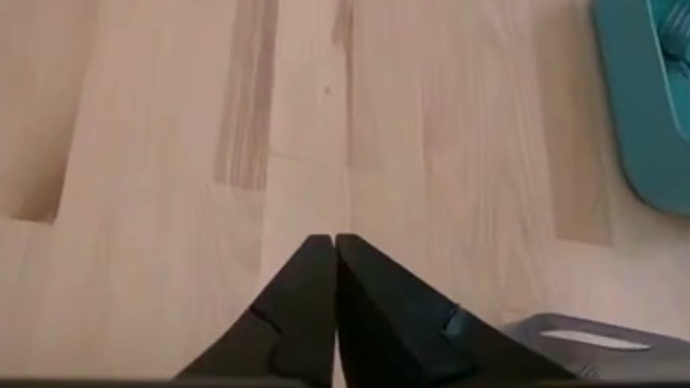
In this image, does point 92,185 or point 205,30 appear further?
point 205,30

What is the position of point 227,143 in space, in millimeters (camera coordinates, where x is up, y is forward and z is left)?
(25, 292, 59)

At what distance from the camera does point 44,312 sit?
232 millimetres

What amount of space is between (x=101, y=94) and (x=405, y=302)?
23.2cm

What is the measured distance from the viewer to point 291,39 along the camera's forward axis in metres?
0.328

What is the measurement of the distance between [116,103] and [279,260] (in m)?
0.108

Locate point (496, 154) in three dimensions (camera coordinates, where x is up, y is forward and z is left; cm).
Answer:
(2.4, 37.4, -9.1)

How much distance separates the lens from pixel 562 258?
0.375 meters

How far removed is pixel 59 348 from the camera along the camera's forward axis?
232 mm

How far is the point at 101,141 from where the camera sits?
261 mm

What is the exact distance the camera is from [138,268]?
0.255 meters

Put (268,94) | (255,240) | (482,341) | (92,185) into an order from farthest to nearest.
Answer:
1. (268,94)
2. (255,240)
3. (92,185)
4. (482,341)

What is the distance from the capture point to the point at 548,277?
0.365 m

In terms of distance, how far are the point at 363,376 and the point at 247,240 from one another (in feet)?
0.657

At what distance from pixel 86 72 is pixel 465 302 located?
0.227m

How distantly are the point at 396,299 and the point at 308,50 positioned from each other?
10.56 inches

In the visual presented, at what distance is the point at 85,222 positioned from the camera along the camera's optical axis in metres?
0.249

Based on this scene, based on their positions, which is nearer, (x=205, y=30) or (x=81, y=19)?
(x=81, y=19)

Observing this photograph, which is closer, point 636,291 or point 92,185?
point 92,185

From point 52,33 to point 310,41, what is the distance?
13.7 cm

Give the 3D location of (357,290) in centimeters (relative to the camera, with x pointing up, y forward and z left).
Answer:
(-1.4, 8.7, -0.2)

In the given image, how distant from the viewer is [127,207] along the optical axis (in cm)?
25.9

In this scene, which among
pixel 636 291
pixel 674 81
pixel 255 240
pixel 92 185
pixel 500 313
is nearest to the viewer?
pixel 92 185
